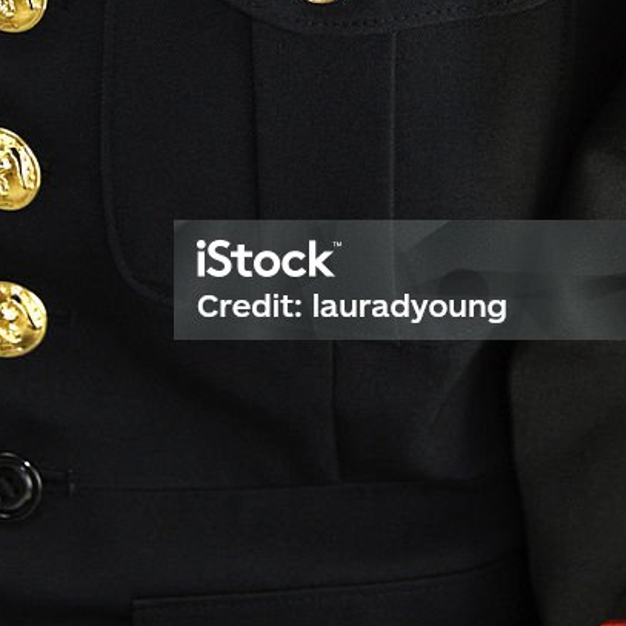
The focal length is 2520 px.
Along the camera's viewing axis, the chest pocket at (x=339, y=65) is 0.619 m out.
